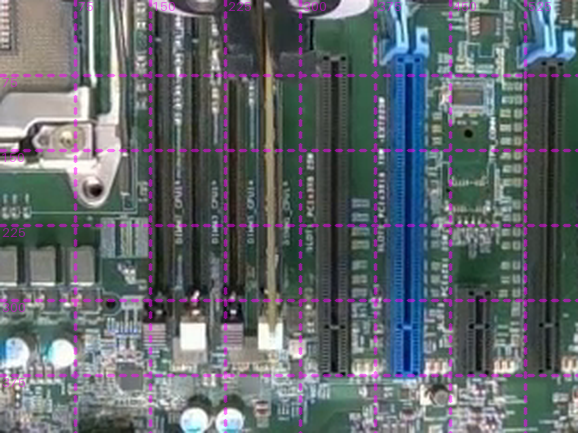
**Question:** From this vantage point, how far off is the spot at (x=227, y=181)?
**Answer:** About 21.2 centimeters.

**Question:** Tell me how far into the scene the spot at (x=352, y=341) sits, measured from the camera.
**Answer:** About 20.8 centimeters.

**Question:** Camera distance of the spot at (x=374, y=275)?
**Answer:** About 21.4 centimeters.

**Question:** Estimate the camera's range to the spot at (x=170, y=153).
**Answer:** About 21.1 centimeters.

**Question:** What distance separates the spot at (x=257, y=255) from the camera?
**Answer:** About 21.1 centimeters.

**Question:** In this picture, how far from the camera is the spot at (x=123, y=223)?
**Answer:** About 21.1 centimeters.

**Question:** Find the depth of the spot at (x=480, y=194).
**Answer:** About 21.6 centimeters.

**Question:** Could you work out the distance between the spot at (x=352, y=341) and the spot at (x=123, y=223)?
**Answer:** About 7.3 centimeters.

